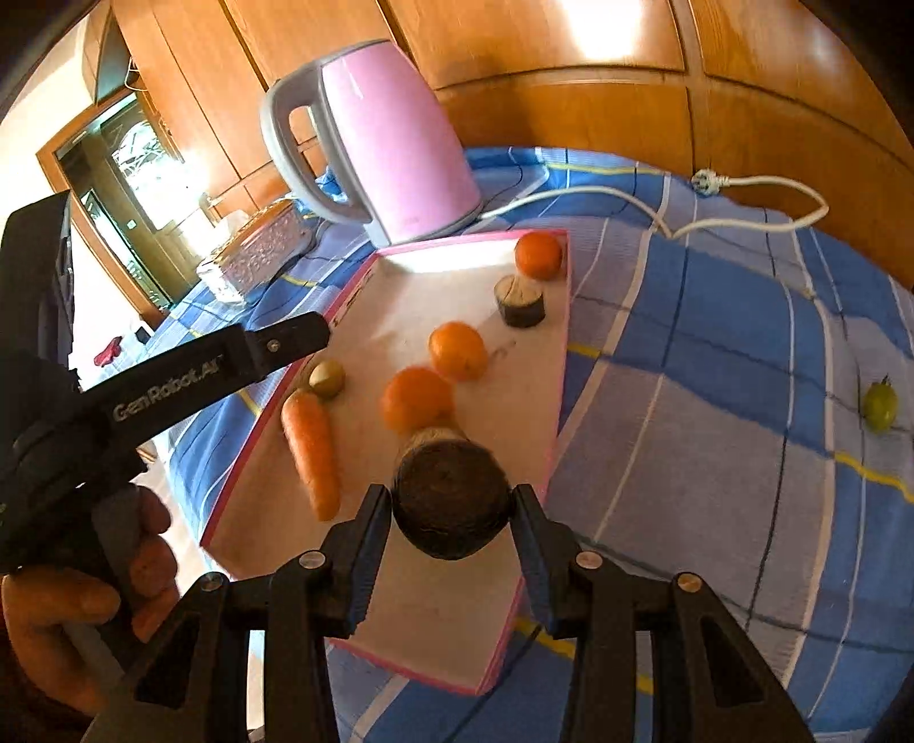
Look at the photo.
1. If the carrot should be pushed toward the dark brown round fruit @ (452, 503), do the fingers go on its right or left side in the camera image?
Left
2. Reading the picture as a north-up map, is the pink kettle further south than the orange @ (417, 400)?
No
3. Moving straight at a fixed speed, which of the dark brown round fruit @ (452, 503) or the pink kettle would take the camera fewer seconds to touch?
The dark brown round fruit
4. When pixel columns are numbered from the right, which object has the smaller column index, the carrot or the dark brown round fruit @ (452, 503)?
The dark brown round fruit
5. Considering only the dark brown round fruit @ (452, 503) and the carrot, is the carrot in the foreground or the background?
The background
